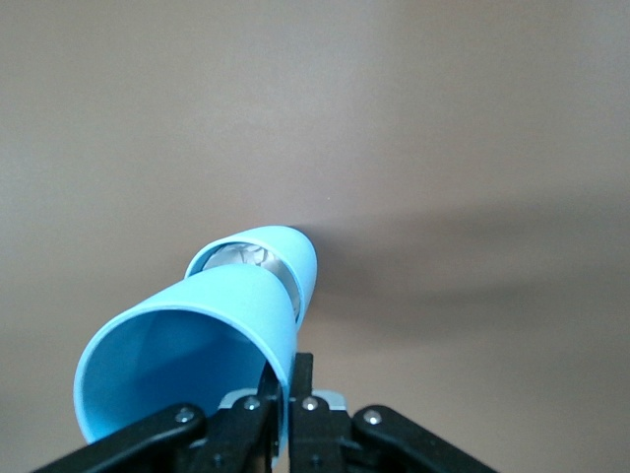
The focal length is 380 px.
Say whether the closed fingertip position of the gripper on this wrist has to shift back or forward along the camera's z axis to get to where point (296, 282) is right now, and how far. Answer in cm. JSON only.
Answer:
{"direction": "forward", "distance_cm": 6.7}

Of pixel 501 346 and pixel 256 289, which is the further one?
pixel 501 346

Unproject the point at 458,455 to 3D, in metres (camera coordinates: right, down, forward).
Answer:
(0.035, 0.054, 0.093)

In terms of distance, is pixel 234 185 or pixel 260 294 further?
pixel 234 185

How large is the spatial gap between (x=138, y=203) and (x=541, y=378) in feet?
1.26

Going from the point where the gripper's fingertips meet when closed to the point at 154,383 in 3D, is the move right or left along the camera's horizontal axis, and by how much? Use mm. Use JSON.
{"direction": "left", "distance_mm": 64}

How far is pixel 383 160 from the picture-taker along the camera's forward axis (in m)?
0.30

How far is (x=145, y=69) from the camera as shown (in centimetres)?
32.2

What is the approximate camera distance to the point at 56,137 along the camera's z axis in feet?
1.15

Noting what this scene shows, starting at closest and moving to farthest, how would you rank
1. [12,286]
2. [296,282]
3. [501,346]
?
[296,282], [501,346], [12,286]

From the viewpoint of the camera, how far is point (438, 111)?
0.942 ft

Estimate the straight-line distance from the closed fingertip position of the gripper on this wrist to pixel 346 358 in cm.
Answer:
18.8

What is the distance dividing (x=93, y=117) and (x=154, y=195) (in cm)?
8.8

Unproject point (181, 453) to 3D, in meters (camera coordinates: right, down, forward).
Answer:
(-0.037, 0.059, 0.104)

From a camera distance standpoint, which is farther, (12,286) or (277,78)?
(12,286)

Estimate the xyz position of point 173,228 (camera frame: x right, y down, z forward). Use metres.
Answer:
(-0.131, -0.009, 0.347)

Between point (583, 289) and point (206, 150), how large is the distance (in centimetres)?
32.5

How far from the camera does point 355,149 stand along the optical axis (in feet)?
1.00

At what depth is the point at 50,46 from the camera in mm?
333

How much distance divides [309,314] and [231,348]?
119mm

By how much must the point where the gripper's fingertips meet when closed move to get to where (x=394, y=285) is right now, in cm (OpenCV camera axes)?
(7.5, -2.0, 15.6)

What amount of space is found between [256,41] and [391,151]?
13.8 centimetres

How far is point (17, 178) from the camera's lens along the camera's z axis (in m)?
0.37

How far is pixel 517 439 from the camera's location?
328mm

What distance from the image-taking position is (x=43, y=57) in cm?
33.6

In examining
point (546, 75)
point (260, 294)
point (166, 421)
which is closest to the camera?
point (166, 421)

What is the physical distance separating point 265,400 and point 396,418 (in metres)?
0.04
